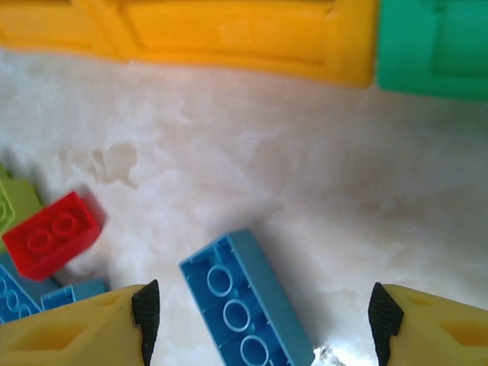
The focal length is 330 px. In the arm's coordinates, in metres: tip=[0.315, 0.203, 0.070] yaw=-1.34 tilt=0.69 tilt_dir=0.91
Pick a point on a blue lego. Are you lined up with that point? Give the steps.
Blue lego: pixel (259, 337)
Going straight down, the gripper lands at: (324, 264)
Error right in the image ≈ -0.022 m
Error up in the image ≈ -0.028 m
Image right, in the arm's axes = (cos(yaw), sin(yaw)) = (cos(-1.34), sin(-1.34)) = (0.229, -0.973)
Image up, in the arm's axes = (-sin(yaw), cos(yaw)) = (0.973, 0.229)
Move = error right × image right + error up × image up = -0.022 × (0.229, -0.973) + (-0.028) × (0.973, 0.229) = (-0.032, 0.015) m
Target = tip + move = (0.315, 0.203) + (-0.032, 0.015) = (0.283, 0.218) m
Distance to move = √((-0.032)² + 0.015²) = 0.035 m
Lined up (within 0.02 m)? 0.035 ≥ 0.02, so no
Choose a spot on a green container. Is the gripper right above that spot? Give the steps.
Green container: pixel (454, 29)
Going straight down, the gripper lands at: (324, 264)
Error right in the image ≈ 0.050 m
Error up in the image ≈ 0.073 m
Image right, in the arm's axes = (cos(yaw), sin(yaw)) = (cos(-1.34), sin(-1.34)) = (0.229, -0.973)
Image up, in the arm's axes = (-sin(yaw), cos(yaw)) = (0.973, 0.229)
Move = error right × image right + error up × image up = 0.050 × (0.229, -0.973) + 0.073 × (0.973, 0.229) = (0.082, -0.032) m
Target = tip + move = (0.315, 0.203) + (0.082, -0.032) = (0.397, 0.171) m
Distance to move = √(0.082² + (-0.032)²) = 0.088 m
Lined up (within 0.02 m)? 0.088 ≥ 0.02, so no
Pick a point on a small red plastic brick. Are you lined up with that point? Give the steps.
Small red plastic brick: pixel (44, 243)
Going straight down, the gripper lands at: (324, 264)
Error right in the image ≈ -0.168 m
Error up in the image ≈ 0.001 m
Image right, in the arm's axes = (cos(yaw), sin(yaw)) = (cos(-1.34), sin(-1.34)) = (0.229, -0.973)
Image up, in the arm's axes = (-sin(yaw), cos(yaw)) = (0.973, 0.229)
Move = error right × image right + error up × image up = -0.168 × (0.229, -0.973) + 0.001 × (0.973, 0.229) = (-0.037, 0.164) m
Target = tip + move = (0.315, 0.203) + (-0.037, 0.164) = (0.278, 0.367) m
Distance to move = √((-0.037)² + 0.164²) = 0.168 m
Lined up (within 0.02 m)? 0.168 ≥ 0.02, so no
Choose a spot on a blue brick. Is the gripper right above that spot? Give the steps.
Blue brick: pixel (18, 295)
Going straight down, the gripper lands at: (324, 264)
Error right in the image ≈ -0.195 m
Error up in the image ≈ -0.032 m
Image right, in the arm's axes = (cos(yaw), sin(yaw)) = (cos(-1.34), sin(-1.34)) = (0.229, -0.973)
Image up, in the arm's axes = (-sin(yaw), cos(yaw)) = (0.973, 0.229)
Move = error right × image right + error up × image up = -0.195 × (0.229, -0.973) + (-0.032) × (0.973, 0.229) = (-0.076, 0.182) m
Target = tip + move = (0.315, 0.203) + (-0.076, 0.182) = (0.239, 0.385) m
Distance to move = √((-0.076)² + 0.182²) = 0.197 m
Lined up (within 0.02 m)? 0.197 ≥ 0.02, so no
